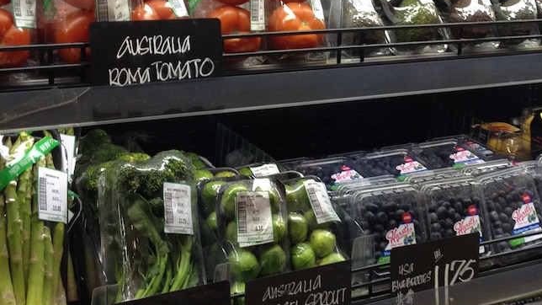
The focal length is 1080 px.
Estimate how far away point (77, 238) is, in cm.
126.7
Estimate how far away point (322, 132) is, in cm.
161.2
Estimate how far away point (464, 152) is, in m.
1.543
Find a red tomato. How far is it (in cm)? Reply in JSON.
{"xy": [295, 24], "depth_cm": 119.3}
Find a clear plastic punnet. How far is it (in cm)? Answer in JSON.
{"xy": [515, 213], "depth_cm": 139.5}
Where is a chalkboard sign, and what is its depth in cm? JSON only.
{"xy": [156, 50], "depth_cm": 105.3}
